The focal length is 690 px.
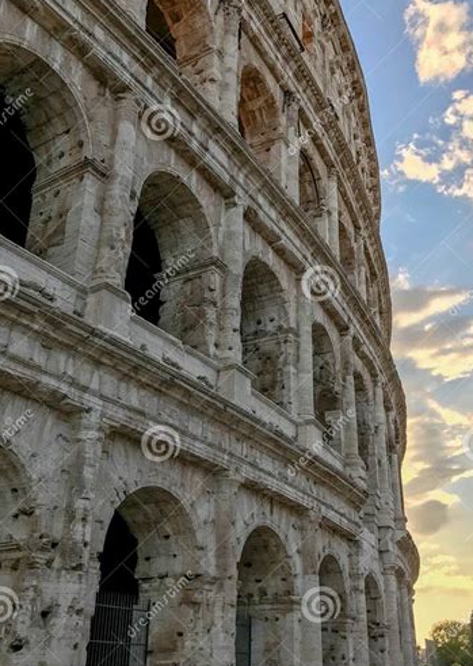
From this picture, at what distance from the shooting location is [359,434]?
72.1 feet

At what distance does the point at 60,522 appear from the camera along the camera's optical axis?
8.45m

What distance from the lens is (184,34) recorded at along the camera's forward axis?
52.4ft

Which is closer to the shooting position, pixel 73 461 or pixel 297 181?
pixel 73 461

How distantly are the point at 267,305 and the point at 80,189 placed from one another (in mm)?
6564

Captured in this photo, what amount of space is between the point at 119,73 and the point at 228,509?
7341 mm

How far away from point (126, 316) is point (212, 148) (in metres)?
5.05

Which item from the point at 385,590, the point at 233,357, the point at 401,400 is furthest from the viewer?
the point at 401,400

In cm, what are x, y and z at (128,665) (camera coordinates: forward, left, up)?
(1131, 183, -560)

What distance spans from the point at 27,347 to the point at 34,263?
131 cm

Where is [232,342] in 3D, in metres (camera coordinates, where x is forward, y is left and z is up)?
(12.82, 0.07, -0.18)

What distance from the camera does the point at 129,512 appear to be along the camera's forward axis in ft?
35.4

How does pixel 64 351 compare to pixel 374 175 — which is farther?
pixel 374 175

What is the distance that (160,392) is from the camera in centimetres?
1029

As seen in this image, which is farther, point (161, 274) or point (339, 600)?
point (339, 600)

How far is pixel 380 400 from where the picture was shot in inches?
904

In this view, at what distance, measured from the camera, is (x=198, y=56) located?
15.7 metres

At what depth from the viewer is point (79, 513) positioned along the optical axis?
27.9 ft

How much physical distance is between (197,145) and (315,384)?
812 cm

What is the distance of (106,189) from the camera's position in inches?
424

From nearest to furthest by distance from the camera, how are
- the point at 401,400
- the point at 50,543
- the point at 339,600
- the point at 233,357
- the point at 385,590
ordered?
the point at 50,543 < the point at 233,357 < the point at 339,600 < the point at 385,590 < the point at 401,400

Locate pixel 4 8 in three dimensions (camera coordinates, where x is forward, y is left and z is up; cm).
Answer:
(1016, 330, 461)

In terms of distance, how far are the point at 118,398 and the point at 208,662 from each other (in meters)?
4.24
